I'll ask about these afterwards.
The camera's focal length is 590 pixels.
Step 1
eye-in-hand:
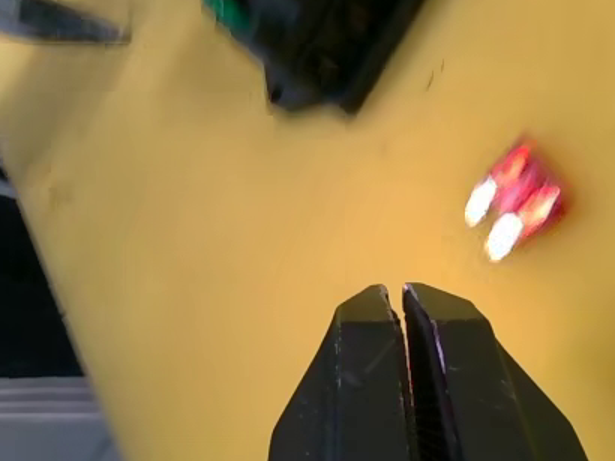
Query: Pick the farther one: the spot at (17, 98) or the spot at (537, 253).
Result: The spot at (17, 98).
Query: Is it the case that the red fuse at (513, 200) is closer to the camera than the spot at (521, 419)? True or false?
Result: False.
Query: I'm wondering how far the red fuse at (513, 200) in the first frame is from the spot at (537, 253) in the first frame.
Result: ~1.3 cm.
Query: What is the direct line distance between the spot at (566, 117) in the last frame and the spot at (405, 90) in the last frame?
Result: ~4.6 cm.
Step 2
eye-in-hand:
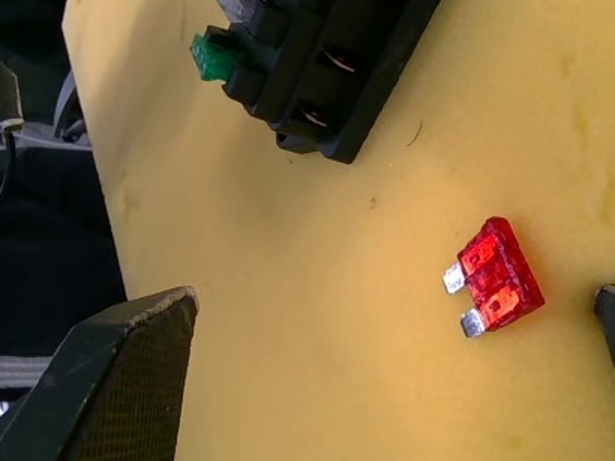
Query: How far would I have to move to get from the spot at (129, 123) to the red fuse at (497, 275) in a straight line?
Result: ~25.8 cm.
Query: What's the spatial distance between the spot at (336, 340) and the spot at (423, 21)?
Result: ~7.9 cm.
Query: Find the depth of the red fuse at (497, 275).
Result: ~10.5 cm.
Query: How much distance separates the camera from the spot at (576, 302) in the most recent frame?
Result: ~9.7 cm.
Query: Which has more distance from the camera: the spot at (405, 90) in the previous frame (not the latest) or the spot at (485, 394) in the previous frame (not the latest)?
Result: The spot at (405, 90) in the previous frame (not the latest).
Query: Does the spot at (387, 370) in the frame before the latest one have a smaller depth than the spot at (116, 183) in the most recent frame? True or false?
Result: True.
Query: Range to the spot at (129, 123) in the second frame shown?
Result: ~31.9 cm.
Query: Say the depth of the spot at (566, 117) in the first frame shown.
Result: ~12.6 cm.
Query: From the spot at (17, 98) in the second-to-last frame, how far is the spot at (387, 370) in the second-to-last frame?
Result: ~36.5 cm.
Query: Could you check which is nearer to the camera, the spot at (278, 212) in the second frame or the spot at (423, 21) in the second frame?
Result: The spot at (423, 21) in the second frame.
